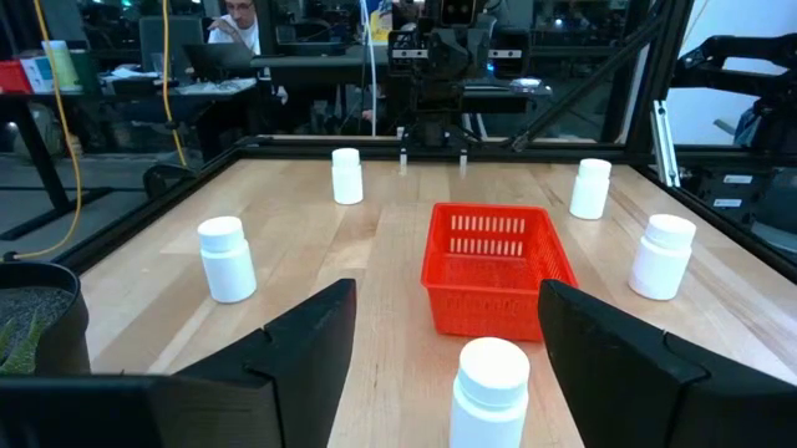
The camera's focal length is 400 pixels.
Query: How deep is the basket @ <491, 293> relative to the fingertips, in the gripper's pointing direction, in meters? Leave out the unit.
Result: 0.173
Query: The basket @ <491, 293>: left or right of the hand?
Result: right
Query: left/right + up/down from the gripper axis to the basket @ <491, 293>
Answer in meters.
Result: right by 0.056, then down by 0.095
